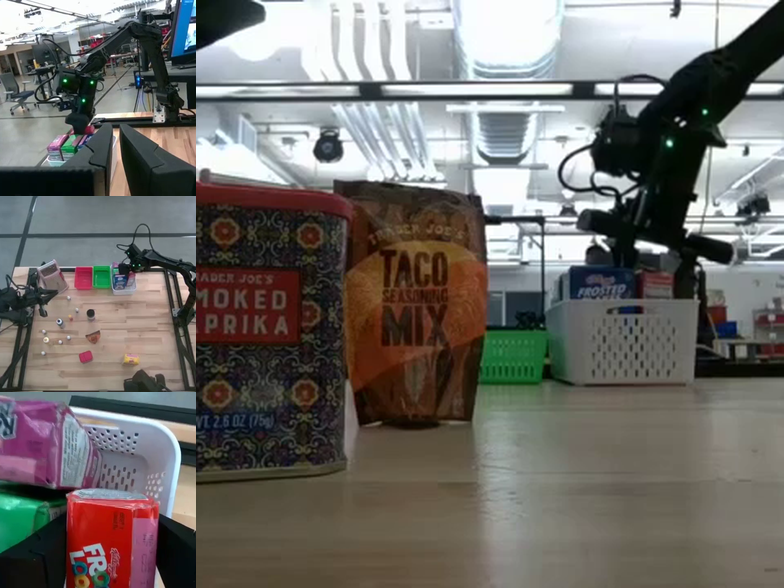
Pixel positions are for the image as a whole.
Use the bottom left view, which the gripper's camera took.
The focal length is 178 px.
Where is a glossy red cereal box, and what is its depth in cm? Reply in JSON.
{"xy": [111, 536], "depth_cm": 7.4}
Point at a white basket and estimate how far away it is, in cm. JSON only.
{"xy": [151, 452], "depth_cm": 16.3}
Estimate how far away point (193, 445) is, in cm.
17.0
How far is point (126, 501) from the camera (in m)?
0.076
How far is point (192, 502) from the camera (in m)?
0.188
